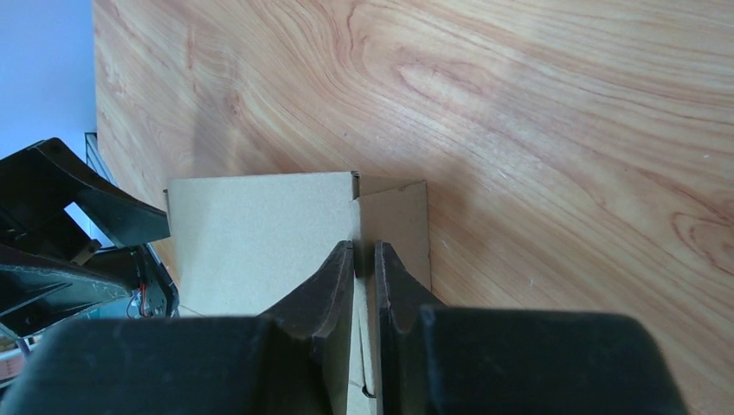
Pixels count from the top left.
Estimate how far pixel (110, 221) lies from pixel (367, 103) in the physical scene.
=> 24.5 centimetres
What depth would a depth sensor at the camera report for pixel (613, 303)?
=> 13.2 centimetres
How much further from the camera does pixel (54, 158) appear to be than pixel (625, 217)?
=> 15.4 centimetres
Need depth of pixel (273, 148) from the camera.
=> 26.3 centimetres
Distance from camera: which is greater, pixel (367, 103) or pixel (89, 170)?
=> Pixel (89, 170)
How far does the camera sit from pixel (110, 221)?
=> 30.3 centimetres
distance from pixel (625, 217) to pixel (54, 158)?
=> 36.1 centimetres
